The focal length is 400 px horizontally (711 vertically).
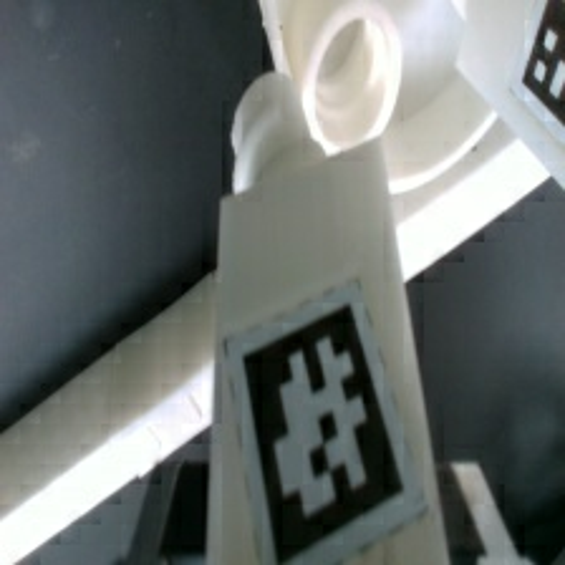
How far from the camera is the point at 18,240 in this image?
0.512ft

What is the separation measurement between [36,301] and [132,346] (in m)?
0.040

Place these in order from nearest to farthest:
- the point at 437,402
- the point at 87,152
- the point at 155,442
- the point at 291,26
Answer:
the point at 291,26 → the point at 87,152 → the point at 155,442 → the point at 437,402

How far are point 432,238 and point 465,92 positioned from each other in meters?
0.033

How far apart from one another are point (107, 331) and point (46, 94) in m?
0.068

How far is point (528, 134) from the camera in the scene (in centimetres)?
11.1

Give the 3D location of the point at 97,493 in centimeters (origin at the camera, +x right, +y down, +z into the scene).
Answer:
(-8.5, 5.5, 18.0)

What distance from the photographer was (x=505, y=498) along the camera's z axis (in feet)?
1.195

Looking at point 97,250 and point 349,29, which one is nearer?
point 349,29

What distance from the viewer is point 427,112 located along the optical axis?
155mm

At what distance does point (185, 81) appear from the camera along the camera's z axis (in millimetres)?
145

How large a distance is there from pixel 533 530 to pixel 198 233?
0.412 m

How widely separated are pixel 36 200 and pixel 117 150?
0.033 meters

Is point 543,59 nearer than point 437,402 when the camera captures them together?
Yes

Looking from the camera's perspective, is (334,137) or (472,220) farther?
(472,220)

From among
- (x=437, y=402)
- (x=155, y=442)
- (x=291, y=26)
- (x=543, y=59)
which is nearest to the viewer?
(x=543, y=59)

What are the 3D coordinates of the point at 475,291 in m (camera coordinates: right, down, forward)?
(0.109, 0.004, 0.232)

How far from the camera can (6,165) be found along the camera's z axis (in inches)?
5.63

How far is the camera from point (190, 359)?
16.8 cm

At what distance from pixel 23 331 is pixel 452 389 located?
0.811 ft

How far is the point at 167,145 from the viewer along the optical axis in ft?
0.505

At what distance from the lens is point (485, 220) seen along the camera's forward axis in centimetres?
16.1

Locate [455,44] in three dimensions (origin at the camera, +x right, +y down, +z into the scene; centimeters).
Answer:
(6.3, -4.9, 14.9)
